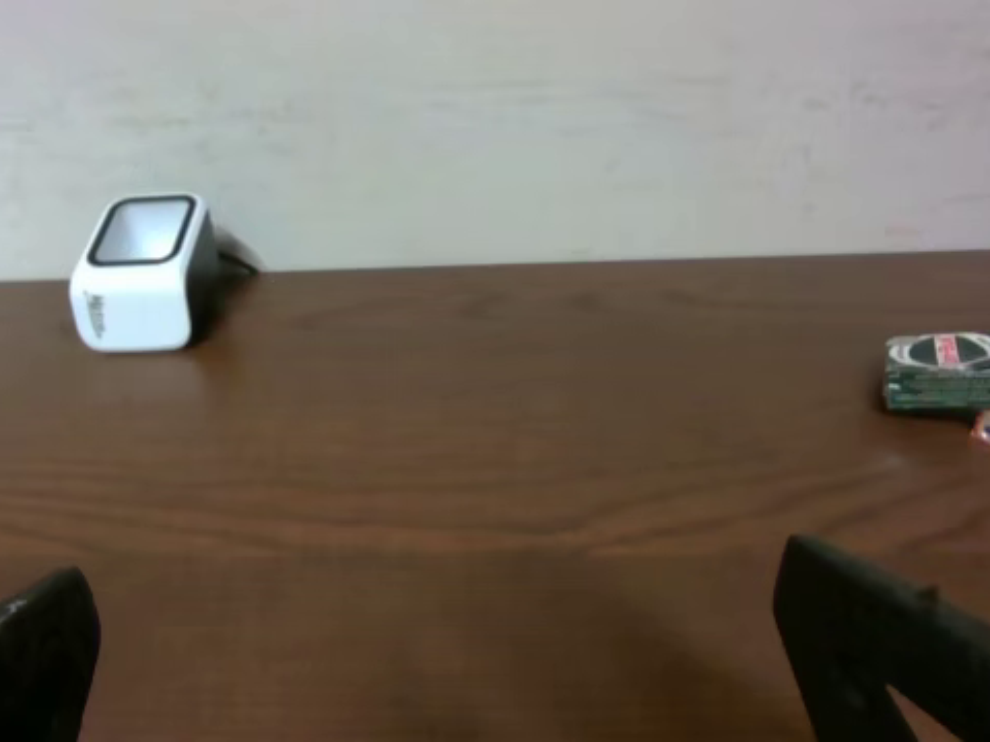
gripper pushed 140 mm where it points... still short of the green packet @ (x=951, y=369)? yes
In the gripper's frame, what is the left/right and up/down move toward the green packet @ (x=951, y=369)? right 294 mm / down 82 mm
